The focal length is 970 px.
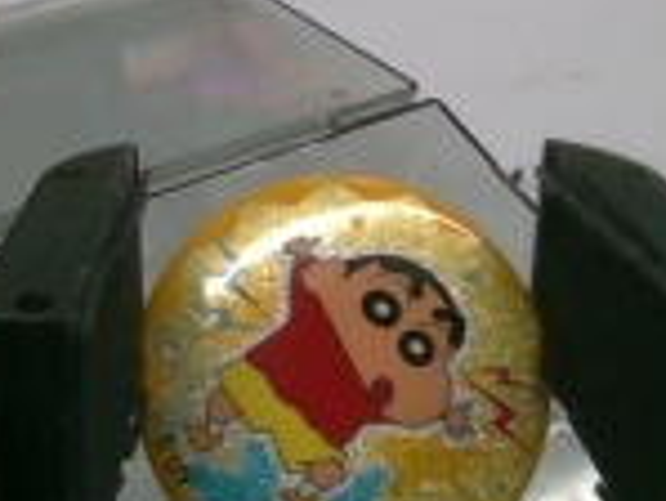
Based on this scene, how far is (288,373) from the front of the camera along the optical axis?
0.089m

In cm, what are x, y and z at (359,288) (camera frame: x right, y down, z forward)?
(0.2, 0.3, 9.2)

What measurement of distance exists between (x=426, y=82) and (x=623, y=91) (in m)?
0.068

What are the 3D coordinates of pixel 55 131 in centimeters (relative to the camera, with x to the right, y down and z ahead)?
(-8.2, -3.5, 27.8)

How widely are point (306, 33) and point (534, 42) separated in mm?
93

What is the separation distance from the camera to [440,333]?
0.092m

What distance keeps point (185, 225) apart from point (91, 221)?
0.488 ft

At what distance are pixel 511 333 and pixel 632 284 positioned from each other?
0.051 feet

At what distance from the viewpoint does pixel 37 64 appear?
0.293 metres

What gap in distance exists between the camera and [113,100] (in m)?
0.289

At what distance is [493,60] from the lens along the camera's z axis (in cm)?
33.4

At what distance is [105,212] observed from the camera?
82 millimetres

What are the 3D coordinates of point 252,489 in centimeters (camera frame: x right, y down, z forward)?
(-0.7, 2.1, 8.7)

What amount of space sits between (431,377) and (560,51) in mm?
273

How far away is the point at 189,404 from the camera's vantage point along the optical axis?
8.9cm

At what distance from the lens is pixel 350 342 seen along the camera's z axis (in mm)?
90

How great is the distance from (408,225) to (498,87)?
24.1 centimetres

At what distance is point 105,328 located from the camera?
75mm
